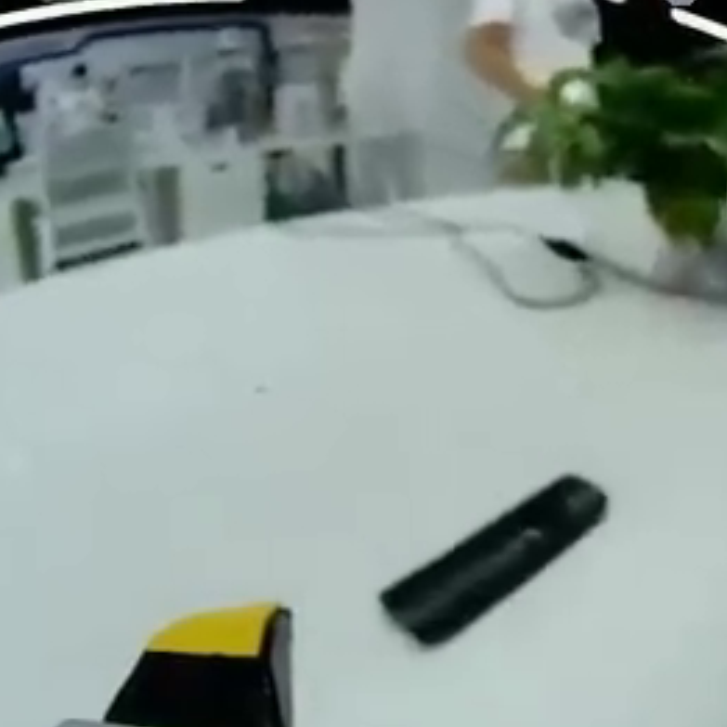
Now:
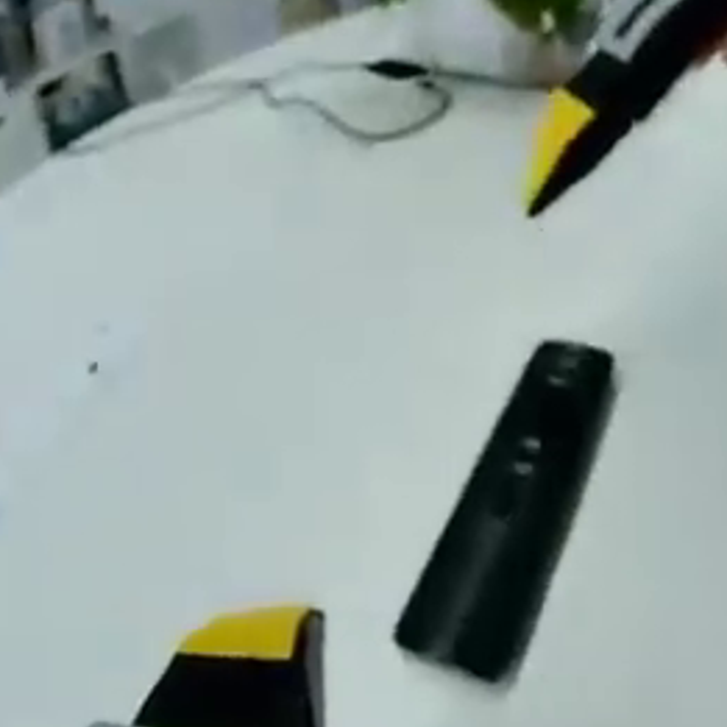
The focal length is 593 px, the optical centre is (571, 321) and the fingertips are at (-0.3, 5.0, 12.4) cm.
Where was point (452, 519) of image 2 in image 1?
[453, 551]
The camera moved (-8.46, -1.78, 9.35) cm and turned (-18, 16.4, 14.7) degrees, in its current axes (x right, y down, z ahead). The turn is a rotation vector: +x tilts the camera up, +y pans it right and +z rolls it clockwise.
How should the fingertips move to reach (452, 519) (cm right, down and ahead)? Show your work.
Match in image 1: (453, 551)
Lens distortion: large, but it mostly cancels out here
Without the rotation = (453, 551) rotated by (18, -16.4, -14.7) degrees = (321, 410)
Disparity in x = 321 - 452 = -131 px
Pixels from centre = 321 - 571 = -250 px
Depth = (focal length * move right - pixels from centre * move ahead) / disparity = (593 * (-8.46) - (-250) * 9.35) / (-131) = (-5016.78 - (-2337.5)) / (-131) = -2679.28 / (-131) = 20.5 cm
Right of the camera ~ -4.3 cm
Down from the camera ~ 7.2 cm
Offset = (right, down, depth) - fingertips = (-4.3, 7.2, 20.5) - (-0.3, 5.0, 12.4) = (-4.0, 2.2, 8.1) cm
Between the fingers? no
